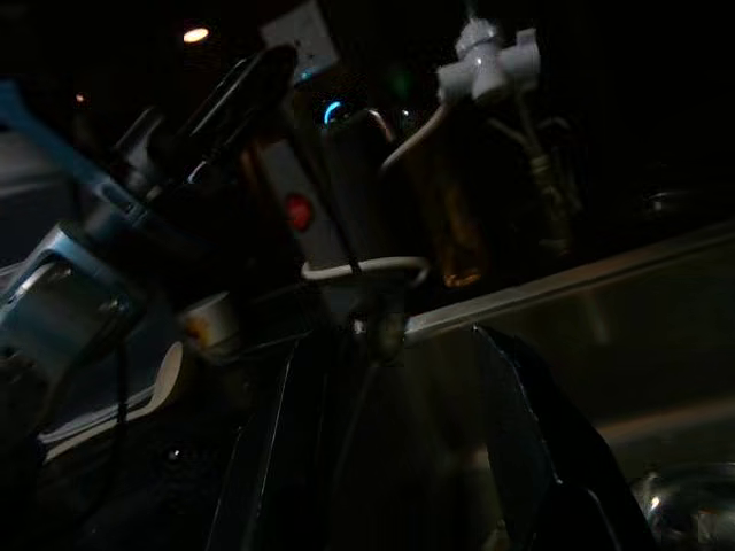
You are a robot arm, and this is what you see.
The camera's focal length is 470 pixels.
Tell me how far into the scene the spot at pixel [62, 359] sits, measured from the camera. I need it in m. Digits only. 0.218
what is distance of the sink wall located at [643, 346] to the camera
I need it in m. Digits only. 0.496
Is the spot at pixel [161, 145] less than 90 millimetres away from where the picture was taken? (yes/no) No.
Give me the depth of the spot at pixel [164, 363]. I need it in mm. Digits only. 556
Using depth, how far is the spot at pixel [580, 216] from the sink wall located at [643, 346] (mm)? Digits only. 163
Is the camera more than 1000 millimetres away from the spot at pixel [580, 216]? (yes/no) No.
